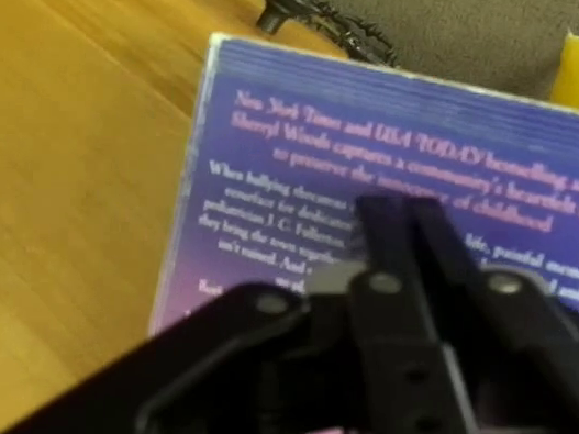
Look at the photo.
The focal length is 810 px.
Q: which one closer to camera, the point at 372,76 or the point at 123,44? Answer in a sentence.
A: Between the point at 123,44 and the point at 372,76, the nearer to the camera turns out to be the point at 372,76.
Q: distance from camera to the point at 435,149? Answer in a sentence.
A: From where the picture was taken, the point at 435,149 is about 16.7 centimetres away.
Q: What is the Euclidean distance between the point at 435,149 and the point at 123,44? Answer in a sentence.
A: From the point at 435,149 to the point at 123,44 it is 10.6 centimetres.
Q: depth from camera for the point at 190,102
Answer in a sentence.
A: The camera sees the point at 190,102 at a depth of 22.4 centimetres.
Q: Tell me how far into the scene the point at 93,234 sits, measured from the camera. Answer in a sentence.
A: In camera coordinates, the point at 93,234 has a depth of 23.6 centimetres.
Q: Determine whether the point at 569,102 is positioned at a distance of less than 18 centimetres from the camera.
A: no
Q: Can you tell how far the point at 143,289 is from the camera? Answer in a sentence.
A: From where the picture was taken, the point at 143,289 is about 23.2 centimetres away.
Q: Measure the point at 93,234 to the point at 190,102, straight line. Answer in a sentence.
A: The straight-line distance between the point at 93,234 and the point at 190,102 is 4.9 centimetres.
